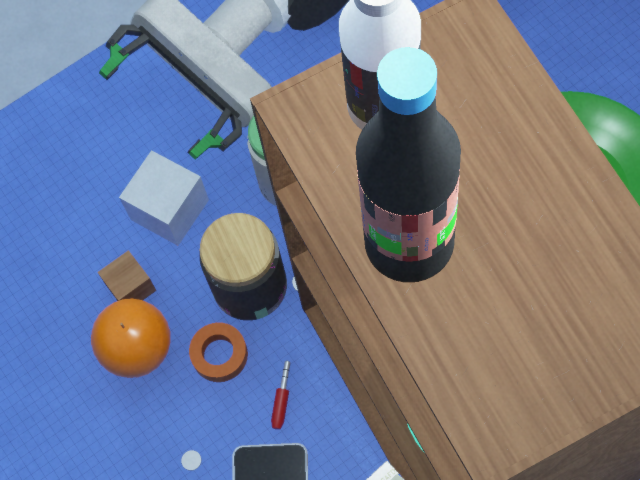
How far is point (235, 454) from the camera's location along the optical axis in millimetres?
1305

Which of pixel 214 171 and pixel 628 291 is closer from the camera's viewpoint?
pixel 628 291

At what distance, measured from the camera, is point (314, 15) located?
1.422 meters

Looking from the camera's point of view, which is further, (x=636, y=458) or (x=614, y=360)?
(x=636, y=458)

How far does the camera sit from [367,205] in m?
0.791

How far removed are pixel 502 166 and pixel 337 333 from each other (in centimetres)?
33.0

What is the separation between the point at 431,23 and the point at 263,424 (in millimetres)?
521

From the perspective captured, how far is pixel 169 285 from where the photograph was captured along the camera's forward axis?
1.383m

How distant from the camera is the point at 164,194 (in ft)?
4.446

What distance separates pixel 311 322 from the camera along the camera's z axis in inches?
53.21

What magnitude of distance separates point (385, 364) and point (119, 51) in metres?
0.489

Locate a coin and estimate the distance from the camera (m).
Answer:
[191,460], 1.312 m

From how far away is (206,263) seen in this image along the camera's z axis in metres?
1.267

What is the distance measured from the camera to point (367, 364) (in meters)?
1.174

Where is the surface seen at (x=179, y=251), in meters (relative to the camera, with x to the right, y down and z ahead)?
(-0.147, 0.012, 1.396)

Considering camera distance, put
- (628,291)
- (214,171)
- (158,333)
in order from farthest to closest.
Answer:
(214,171)
(158,333)
(628,291)

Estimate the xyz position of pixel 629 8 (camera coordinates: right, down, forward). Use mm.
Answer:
(340, -254, 1466)

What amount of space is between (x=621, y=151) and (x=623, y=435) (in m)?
0.540
